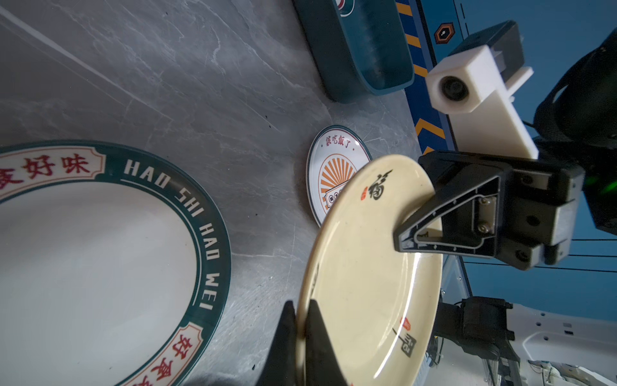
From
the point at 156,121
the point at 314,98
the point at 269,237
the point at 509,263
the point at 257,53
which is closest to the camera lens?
the point at 509,263

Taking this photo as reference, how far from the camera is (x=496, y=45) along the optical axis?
13.0 centimetres

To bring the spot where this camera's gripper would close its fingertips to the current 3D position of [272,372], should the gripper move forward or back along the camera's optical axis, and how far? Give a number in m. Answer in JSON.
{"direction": "back", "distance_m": 0.037}

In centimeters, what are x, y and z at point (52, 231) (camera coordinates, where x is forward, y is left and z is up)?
(13.9, 16.0, -2.5)

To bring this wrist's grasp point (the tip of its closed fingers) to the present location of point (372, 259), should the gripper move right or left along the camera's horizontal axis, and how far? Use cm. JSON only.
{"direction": "right", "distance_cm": 4.5}

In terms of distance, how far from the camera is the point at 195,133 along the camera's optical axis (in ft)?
0.698

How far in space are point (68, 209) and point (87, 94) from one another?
83mm

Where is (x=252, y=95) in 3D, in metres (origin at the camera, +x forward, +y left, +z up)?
(0.264, 0.060, 0.108)

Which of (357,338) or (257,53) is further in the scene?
(257,53)

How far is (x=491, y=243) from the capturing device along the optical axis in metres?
0.160

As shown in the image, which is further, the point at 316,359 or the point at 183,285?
the point at 183,285

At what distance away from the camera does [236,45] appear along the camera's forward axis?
0.259 m

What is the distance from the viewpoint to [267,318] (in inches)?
9.24

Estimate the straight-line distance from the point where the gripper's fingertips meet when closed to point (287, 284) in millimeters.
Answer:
172

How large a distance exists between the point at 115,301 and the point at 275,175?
0.584 ft

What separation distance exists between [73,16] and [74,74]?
0.147 ft

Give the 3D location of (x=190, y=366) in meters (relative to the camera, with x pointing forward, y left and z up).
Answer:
(0.167, 0.086, -0.128)

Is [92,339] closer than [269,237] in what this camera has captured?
Yes

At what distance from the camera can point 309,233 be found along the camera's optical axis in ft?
0.961

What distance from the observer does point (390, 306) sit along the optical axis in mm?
158

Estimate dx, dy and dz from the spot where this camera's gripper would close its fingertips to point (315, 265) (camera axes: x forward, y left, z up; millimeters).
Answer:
(-11, -5, 23)

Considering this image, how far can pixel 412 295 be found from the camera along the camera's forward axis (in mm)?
171

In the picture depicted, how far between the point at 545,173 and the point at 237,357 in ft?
0.920

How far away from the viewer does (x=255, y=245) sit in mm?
237

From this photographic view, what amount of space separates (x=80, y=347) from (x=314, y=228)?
0.232 m

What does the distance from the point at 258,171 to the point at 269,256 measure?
0.302 feet

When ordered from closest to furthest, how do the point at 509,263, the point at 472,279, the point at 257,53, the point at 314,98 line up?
the point at 509,263 < the point at 257,53 < the point at 314,98 < the point at 472,279
